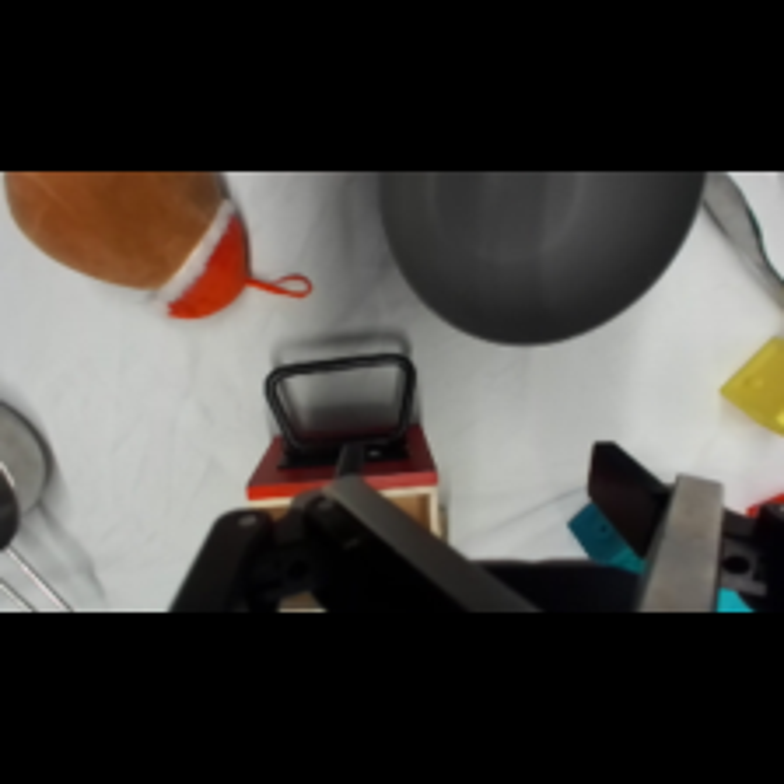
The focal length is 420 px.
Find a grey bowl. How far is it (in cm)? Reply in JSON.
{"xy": [533, 246], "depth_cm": 29.4}
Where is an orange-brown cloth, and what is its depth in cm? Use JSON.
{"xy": [131, 225], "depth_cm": 21.1}
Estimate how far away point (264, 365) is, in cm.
31.9
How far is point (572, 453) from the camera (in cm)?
36.2
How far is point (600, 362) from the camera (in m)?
0.333
